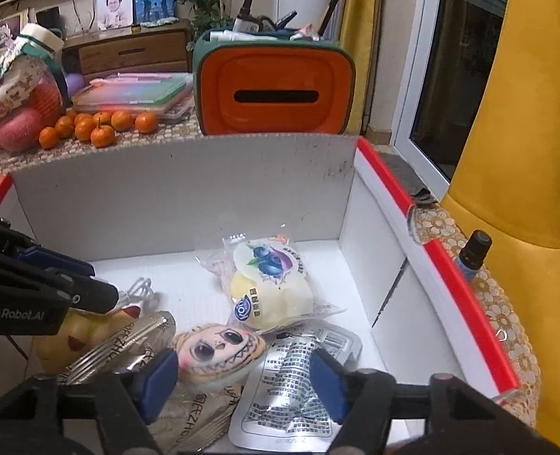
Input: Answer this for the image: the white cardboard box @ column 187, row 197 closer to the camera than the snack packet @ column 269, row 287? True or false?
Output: false
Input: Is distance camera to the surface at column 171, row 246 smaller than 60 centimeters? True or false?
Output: true
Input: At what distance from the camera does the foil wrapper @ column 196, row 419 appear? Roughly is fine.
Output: 17 centimeters
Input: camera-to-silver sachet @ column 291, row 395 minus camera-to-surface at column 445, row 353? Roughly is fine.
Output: 4 centimeters
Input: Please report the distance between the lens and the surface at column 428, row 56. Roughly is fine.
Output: 122 centimeters
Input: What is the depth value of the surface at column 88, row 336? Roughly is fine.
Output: 18 centimeters
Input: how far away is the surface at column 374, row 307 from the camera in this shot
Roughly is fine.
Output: 25 centimeters
